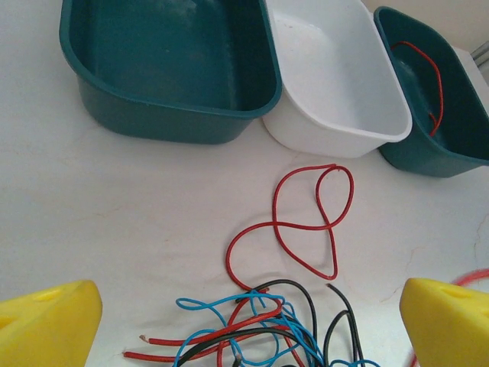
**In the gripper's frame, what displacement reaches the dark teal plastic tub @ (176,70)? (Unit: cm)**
Using the gripper's own axes, the move from the fingertips to the dark teal plastic tub @ (176,70) is 7.2 cm left, 4.4 cm up and 24.6 cm forward.

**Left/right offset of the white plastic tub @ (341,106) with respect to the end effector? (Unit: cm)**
The left/right gap between the gripper fingers and the white plastic tub @ (341,106) measures 12.0 cm right.

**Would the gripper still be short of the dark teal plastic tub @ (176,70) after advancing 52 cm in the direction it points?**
no

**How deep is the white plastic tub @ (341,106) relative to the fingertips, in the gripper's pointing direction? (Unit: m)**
The white plastic tub @ (341,106) lies ahead of the gripper tips, along the gripper axis, by 0.320 m.

